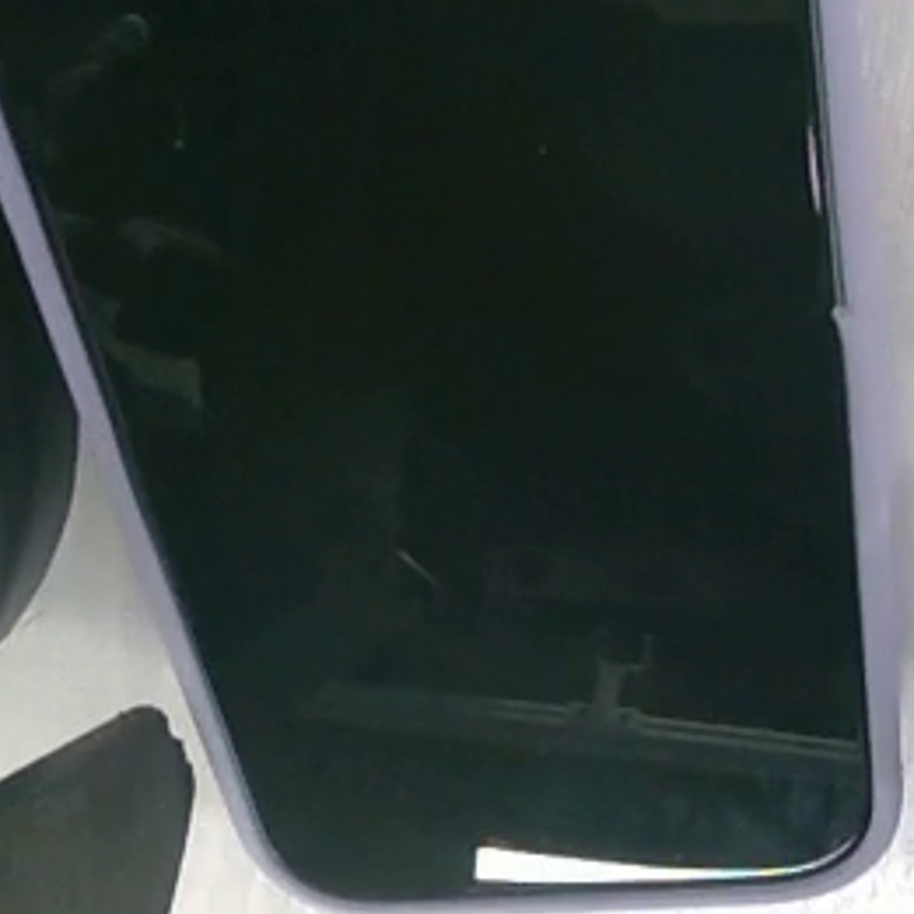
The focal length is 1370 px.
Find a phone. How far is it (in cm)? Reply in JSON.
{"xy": [393, 40], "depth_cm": 11.3}
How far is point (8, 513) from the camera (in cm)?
14.2
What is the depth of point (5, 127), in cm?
12.0
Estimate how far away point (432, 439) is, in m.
0.130
